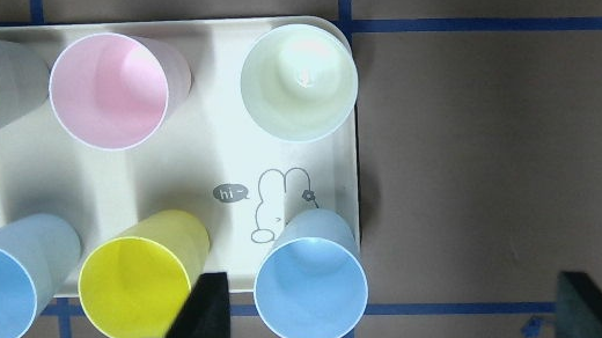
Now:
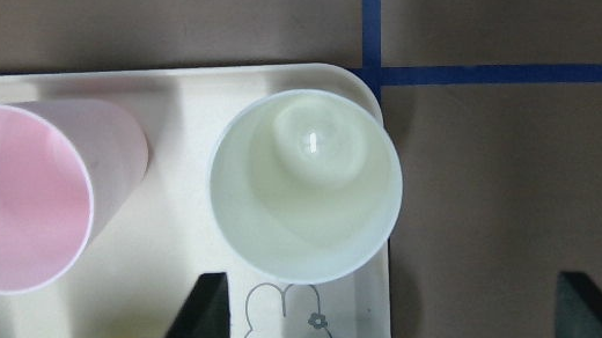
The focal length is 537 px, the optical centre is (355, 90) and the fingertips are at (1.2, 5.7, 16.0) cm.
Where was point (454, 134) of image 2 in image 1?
[402, 67]
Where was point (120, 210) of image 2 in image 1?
[172, 116]
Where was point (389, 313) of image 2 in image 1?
[357, 188]
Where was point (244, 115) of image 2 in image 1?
[260, 43]
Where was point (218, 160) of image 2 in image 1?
[244, 71]
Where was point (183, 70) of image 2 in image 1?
[215, 20]
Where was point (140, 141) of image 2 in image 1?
[186, 70]
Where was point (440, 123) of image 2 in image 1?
[392, 59]
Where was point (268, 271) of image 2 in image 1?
[275, 138]
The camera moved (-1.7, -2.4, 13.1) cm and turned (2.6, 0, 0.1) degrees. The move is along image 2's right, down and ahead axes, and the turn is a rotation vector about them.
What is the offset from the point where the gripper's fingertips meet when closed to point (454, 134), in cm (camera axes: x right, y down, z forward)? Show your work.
In image 1: (402, 67)
Lens distortion: small
Without the rotation = (402, 67) rotated by (-2.6, 0, -0.1) degrees = (402, 91)
Parallax in x = 402 - 454 = -52 px
Pixels from centre = 402 - 355 = 47 px
Depth = (focal length * move right - pixels from centre * move ahead) / parallax = (537 * (-1.7) - 47 * 13.1) / (-52) = (-912.9 - 615.7) / (-52) = -1528.6 / (-52) = 29.4 cm
Right of the camera = (x - centre x) * depth / focal length = (454 - 355) * 29.4 / 537 = 5.4 cm
Down from the camera = (y - centre y) * depth / focal length = (134 - 90) * 29.4 / 537 = 2.4 cm
Offset = (right, down, depth) - fingertips = (5.4, 2.4, 29.4) - (1.2, 5.7, 16.0) = (4.2, -3.3, 13.4) cm
Is that point where the fingertips would close? no
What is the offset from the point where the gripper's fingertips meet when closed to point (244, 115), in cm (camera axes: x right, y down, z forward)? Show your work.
In image 1: (260, 43)
Lens distortion: small
Without the rotation = (260, 43) rotated by (-2.6, 0, -0.1) degrees = (260, 68)
Parallax in y = 68 - 115 = -47 px
Pixels from centre = 68 - 90 = -22 px
Depth = (focal length * move down - pixels from centre * move ahead) / parallax = (537 * (-2.4) - (-22) * 13.1) / (-47) = (-1288.8 - (-288.2)) / (-47) = -1000.6 / (-47) = 21.3 cm
Right of the camera = (x - centre x) * depth / focal length = (244 - 355) * 21.3 / 537 = -4.4 cm
Down from the camera = (y - centre y) * depth / focal length = (115 - 90) * 21.3 / 537 = 1.0 cm
Offset = (right, down, depth) - fingertips = (-4.4, 1.0, 21.3) - (1.2, 5.7, 16.0) = (-5.6, -4.7, 5.3) cm
Is that point where the fingertips would close? no
